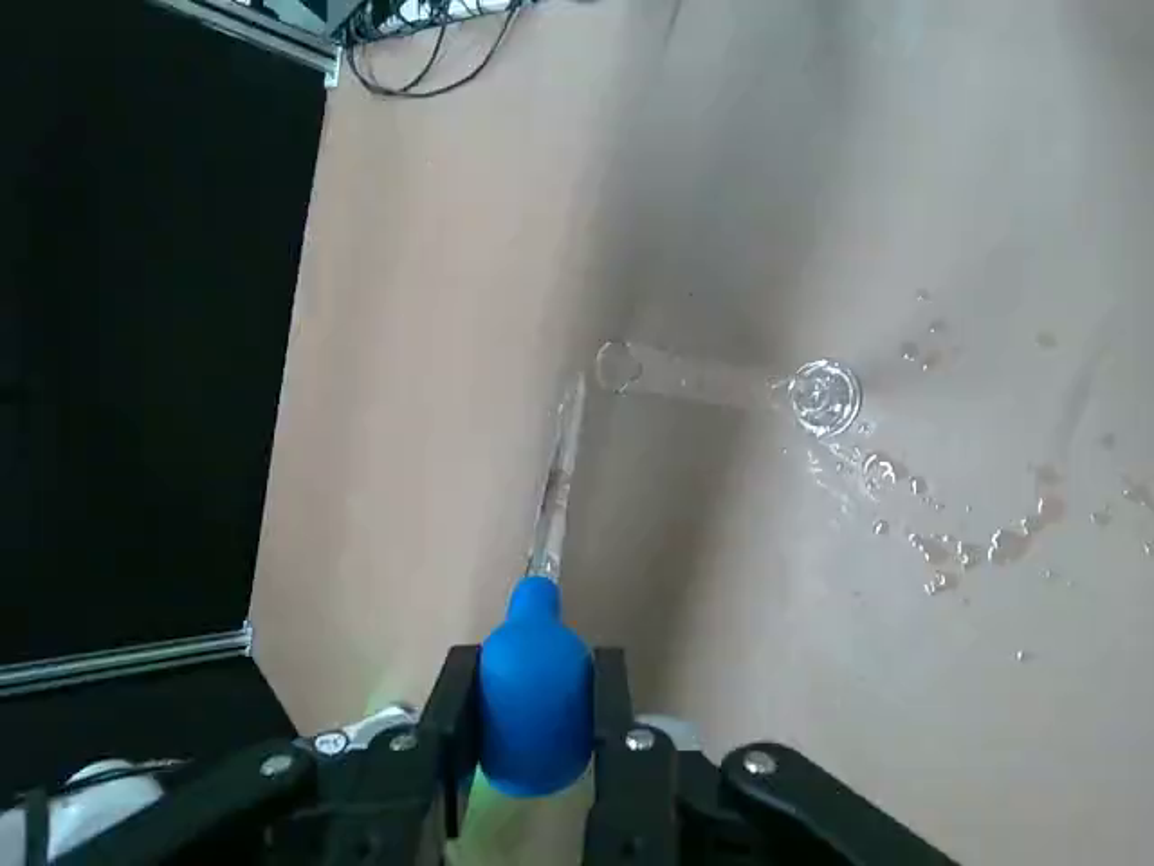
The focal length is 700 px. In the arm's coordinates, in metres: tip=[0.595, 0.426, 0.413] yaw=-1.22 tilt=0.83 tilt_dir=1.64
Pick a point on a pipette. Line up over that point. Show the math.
Pipette: at (536, 682)
Spot straight below the gripper: (1042, 557)
Offset right in the image ≈ 0.017 m, ignoring height (the point only appears left of the landing spot because of the viewpoint)
Offset up in the image ≈ 0.006 m, ignoring height (the point only appears below the landing spot because of the viewpoint)
Image right, in the arm's axes = (cos(yaw), sin(yaw)) = (cos(-1.22), sin(-1.22)) = (0.344, -0.939)
Image up, in the arm's axes = (-sin(yaw), cos(yaw)) = (0.939, 0.344)
Move = offset right × image right + offset up × image up = 0.017 × (0.344, -0.939) + 0.006 × (0.939, 0.344) = (0.011, -0.014) m
Target = tip + move = (0.595, 0.426) + (0.011, -0.014) = (0.606, 0.412) m
Length of the move = √(0.011² + (-0.014)²) = 0.018 m
Already lined up (within 0.02 m)? 0.018 < 0.02, so yes
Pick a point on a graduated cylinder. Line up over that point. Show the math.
Graduated cylinder: at (622, 370)
Spot straight below the gripper: (1042, 557)
Offset right in the image ≈ -0.134 m
Offset up in the image ≈ 0.110 m
Image right, in the arm's axes = (cos(yaw), sin(yaw)) = (cos(-1.22), sin(-1.22)) = (0.344, -0.939)
Image up, in the arm's axes = (-sin(yaw), cos(yaw)) = (0.939, 0.344)
Move = offset right × image right + offset up × image up = -0.134 × (0.344, -0.939) + 0.110 × (0.939, 0.344) = (0.057, 0.164) m
Target = tip + move = (0.595, 0.426) + (0.057, 0.164) = (0.652, 0.590) m
Length of the move = √(0.057² + 0.164²) = 0.174 m
Already lined up (within 0.02 m)? 0.174 ≥ 0.02, so no
